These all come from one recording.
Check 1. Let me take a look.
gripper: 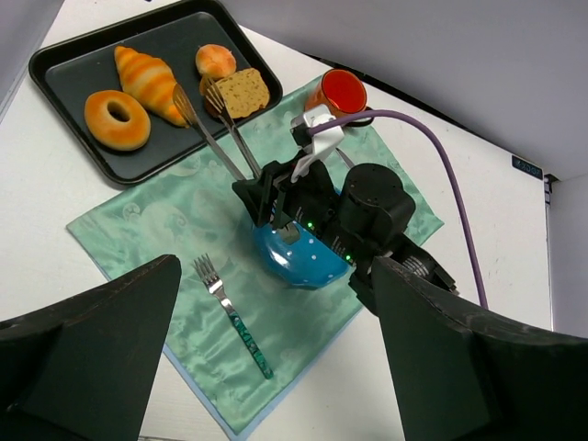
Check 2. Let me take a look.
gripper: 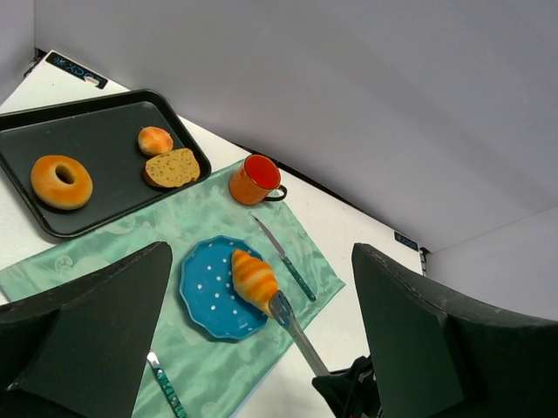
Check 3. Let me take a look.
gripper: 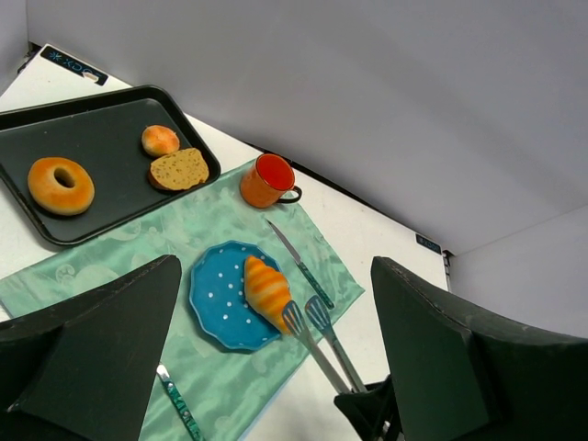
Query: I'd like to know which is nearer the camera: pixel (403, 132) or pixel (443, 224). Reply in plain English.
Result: pixel (403, 132)
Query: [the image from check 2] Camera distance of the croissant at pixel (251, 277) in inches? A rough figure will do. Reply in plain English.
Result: Roughly 25 inches from the viewpoint.
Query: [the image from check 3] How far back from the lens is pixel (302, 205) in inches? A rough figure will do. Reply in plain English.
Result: I'd estimate 33 inches.
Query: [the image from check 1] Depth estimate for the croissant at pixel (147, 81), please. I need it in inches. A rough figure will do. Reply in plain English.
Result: About 21 inches.
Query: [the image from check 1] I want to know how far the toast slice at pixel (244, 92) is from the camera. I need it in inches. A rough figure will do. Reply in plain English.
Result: 24 inches.
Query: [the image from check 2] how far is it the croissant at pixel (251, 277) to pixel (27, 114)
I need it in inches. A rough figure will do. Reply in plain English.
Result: Roughly 19 inches in a straight line.
